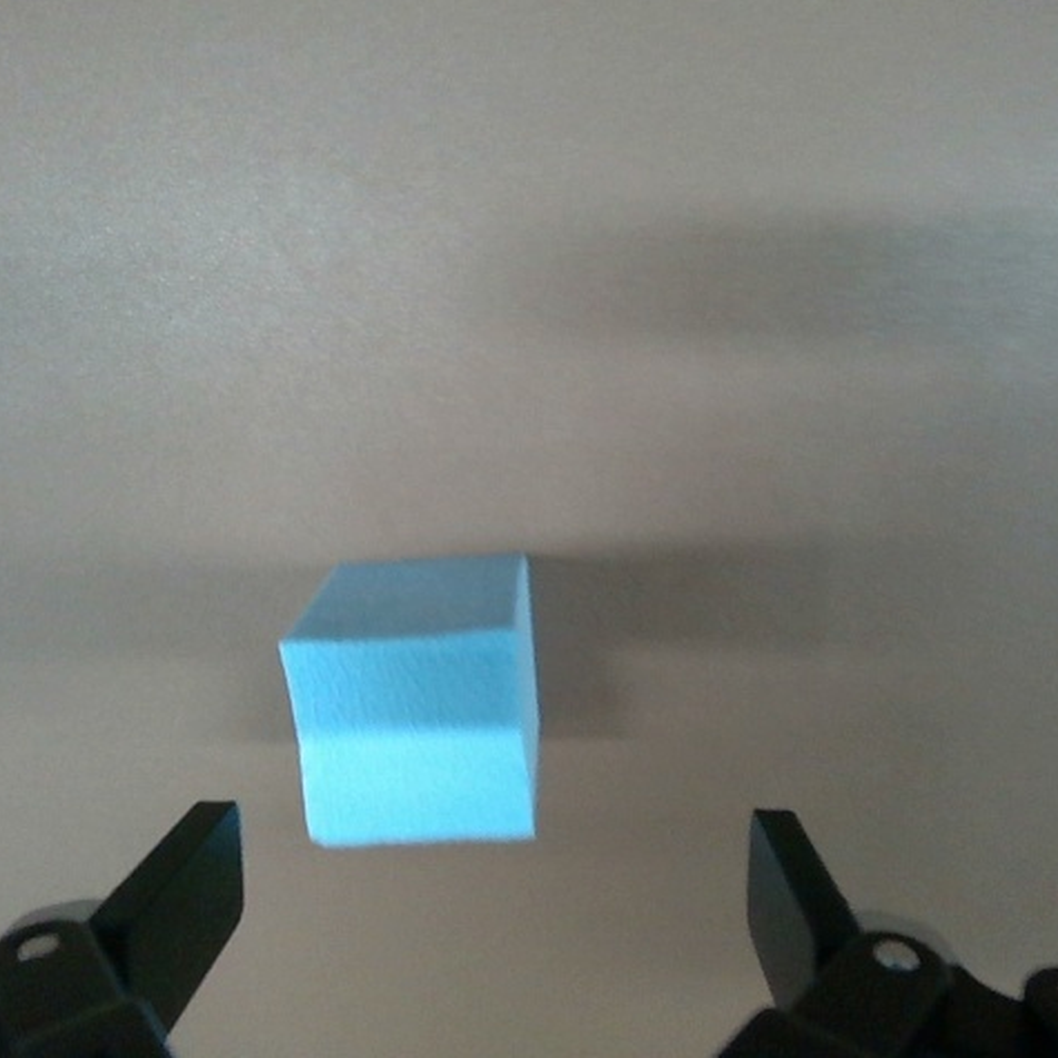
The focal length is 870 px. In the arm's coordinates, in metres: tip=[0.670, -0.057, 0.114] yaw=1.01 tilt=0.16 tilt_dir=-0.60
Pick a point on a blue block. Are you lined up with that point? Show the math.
Blue block: at (415, 700)
Going straight down, the gripper lands at: (509, 733)
Offset right in the picture ≈ -0.022 m
Offset up in the picture ≈ 0.009 m
Picture right, in the arm's axes = (cos(yaw), sin(yaw)) = (cos(1.01), sin(1.01)) = (0.532, 0.847)
Picture up, in the arm's axes = (-sin(yaw), cos(yaw)) = (-0.847, 0.532)
Move = offset right × picture right + offset up × picture up = -0.022 × (0.532, 0.847) + 0.009 × (-0.847, 0.532) = (-0.019, -0.014) m
Target = tip + move = (0.670, -0.057) + (-0.019, -0.014) = (0.651, -0.071) m
Length of the move = √((-0.019)² + (-0.014)²) = 0.024 m
Lined up (within 0.02 m)? 0.024 ≥ 0.02, so no
